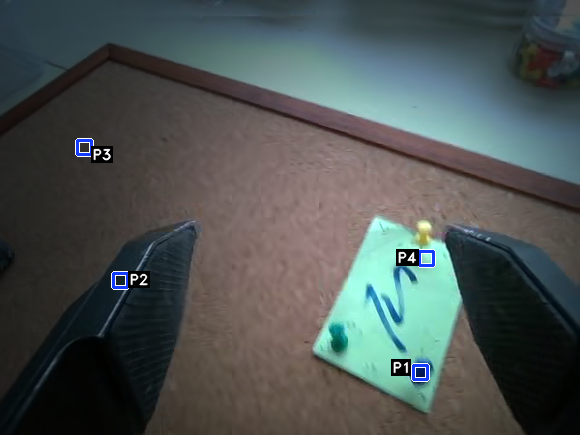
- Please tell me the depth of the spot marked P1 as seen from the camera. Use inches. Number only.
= 5.5
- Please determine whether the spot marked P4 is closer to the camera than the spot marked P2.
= No
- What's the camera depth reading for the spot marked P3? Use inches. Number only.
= 10.1
